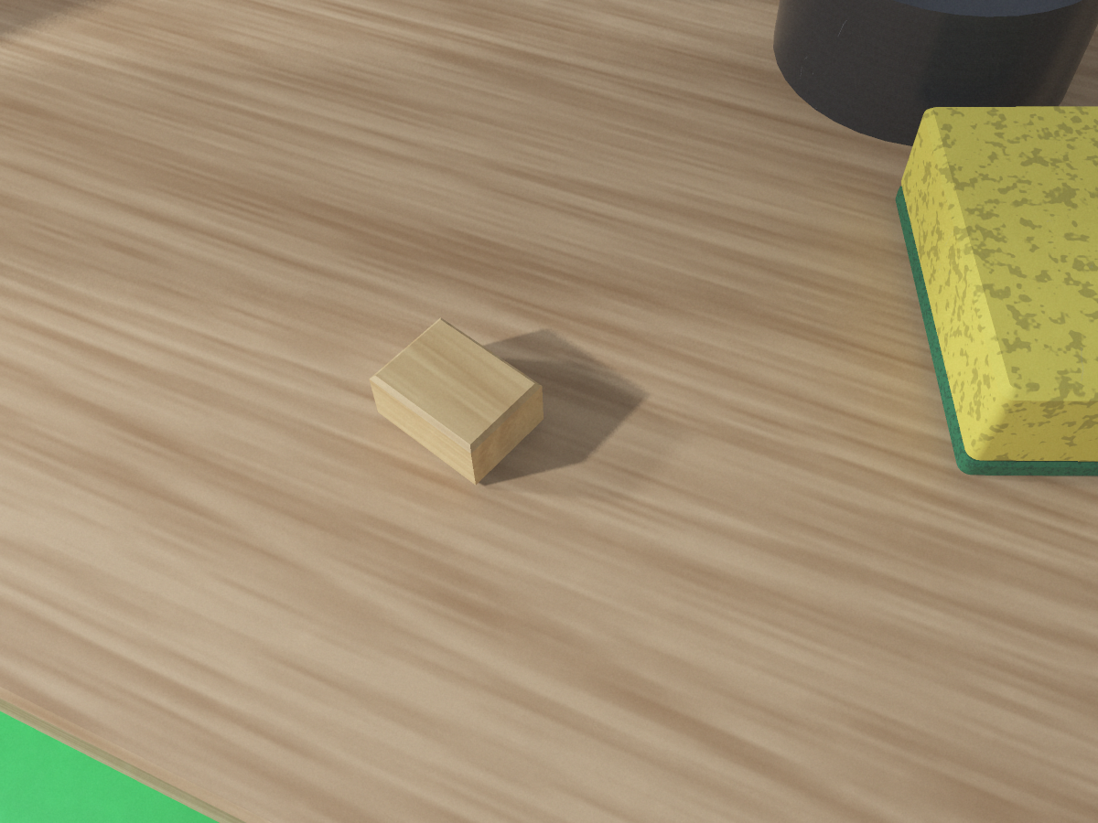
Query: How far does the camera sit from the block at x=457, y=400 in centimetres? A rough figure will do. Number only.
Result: 26
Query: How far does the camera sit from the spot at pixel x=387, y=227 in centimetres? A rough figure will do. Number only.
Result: 32
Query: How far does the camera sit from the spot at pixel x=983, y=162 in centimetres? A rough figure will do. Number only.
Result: 28
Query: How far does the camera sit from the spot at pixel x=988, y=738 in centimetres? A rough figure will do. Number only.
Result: 23
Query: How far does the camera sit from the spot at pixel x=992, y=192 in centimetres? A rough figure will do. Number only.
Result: 28
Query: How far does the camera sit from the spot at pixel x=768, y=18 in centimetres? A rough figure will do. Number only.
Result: 38
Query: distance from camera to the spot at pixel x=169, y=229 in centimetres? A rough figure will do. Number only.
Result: 33
